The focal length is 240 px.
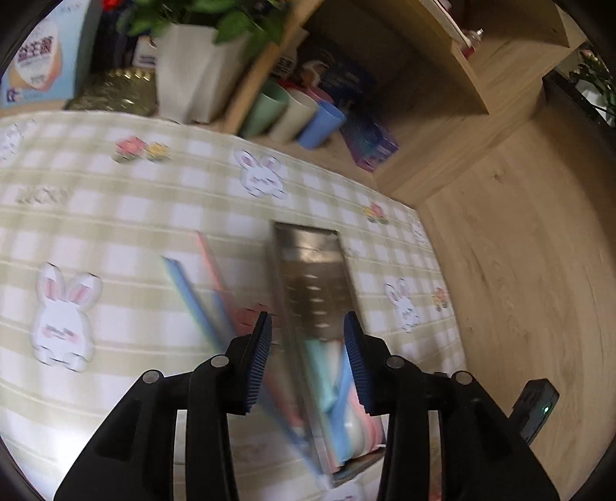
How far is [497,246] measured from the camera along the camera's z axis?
0.427m

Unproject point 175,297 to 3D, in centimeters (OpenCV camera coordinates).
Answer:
(-12.2, 3.8, 19.4)

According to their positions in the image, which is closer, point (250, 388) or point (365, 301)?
point (250, 388)

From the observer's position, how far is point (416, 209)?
63.3 cm

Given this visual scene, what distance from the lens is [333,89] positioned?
533 millimetres

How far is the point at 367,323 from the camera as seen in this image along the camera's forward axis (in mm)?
317

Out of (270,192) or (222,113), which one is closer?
(270,192)

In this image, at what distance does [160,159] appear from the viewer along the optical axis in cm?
24.5

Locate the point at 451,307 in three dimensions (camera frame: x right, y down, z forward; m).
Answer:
(0.366, 0.129, 0.508)

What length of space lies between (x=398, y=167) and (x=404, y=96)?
0.757 ft

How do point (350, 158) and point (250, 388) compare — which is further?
point (350, 158)

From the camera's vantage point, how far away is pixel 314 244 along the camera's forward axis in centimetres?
27.9

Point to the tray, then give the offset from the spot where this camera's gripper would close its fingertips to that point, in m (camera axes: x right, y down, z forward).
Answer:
[308,270], offset (0.003, -0.019, 0.141)

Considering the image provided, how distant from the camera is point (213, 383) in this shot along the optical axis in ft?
0.210

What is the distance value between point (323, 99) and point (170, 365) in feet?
1.790

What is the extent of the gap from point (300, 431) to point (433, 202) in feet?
2.053

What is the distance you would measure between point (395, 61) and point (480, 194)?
1.527 feet

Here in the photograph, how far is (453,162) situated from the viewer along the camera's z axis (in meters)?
0.470
